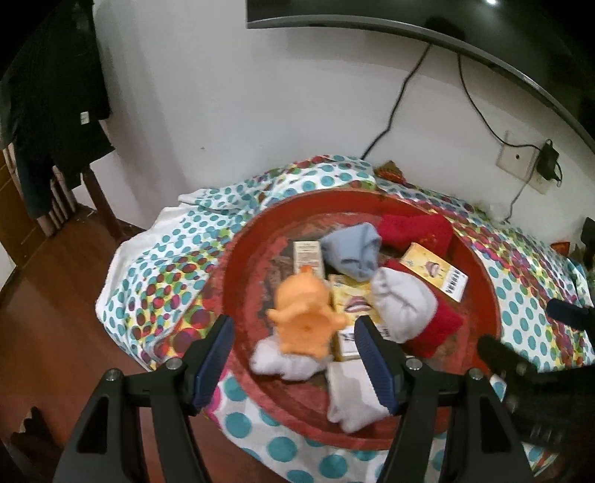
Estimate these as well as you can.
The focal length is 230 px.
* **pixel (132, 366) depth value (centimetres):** 70.4
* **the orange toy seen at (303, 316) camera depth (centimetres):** 15.3
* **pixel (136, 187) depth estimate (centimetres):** 85.1
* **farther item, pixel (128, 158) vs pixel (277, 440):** pixel (128, 158)
